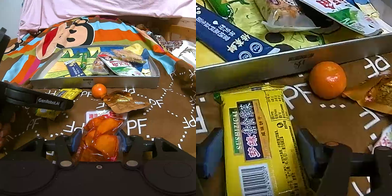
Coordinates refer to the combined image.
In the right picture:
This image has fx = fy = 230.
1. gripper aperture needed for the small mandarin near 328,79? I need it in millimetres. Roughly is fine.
34 millimetres
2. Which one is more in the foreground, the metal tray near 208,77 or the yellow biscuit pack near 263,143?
the yellow biscuit pack
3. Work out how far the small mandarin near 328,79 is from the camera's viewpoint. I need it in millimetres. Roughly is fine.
195 millimetres
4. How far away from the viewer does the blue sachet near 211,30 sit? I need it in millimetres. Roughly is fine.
235 millimetres
